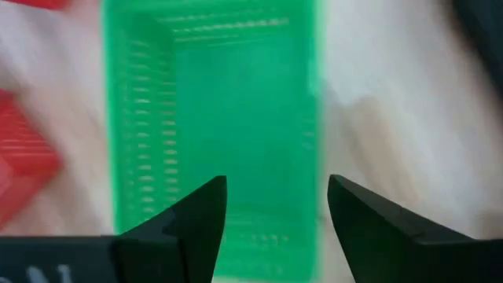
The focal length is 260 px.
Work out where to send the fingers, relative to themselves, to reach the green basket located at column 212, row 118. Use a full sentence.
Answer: I can touch the green basket located at column 212, row 118 with my fingertips by moving 0.044 m to the left, 0.001 m up and 0.107 m forward.
